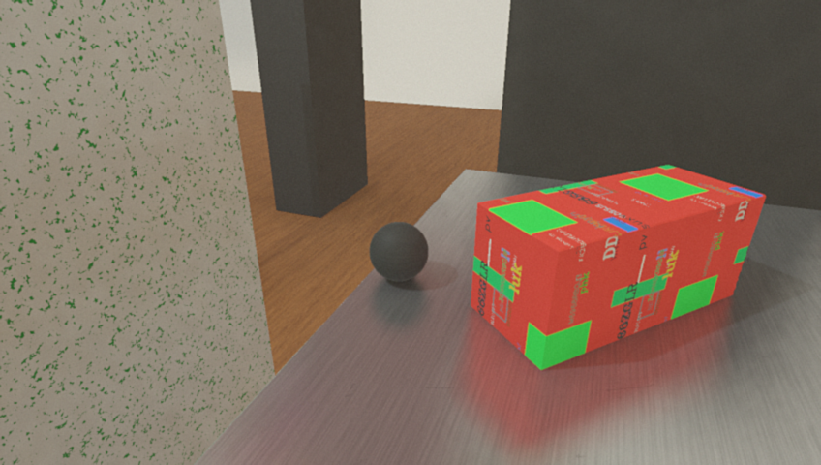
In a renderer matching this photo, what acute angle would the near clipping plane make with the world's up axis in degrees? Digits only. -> 25
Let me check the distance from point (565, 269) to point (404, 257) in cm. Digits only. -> 11.9
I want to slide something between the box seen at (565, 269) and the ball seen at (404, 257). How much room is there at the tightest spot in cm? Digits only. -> 4.1
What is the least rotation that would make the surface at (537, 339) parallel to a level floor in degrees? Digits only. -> 90
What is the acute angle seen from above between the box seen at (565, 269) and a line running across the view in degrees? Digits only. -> 27
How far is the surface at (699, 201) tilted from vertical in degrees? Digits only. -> 90
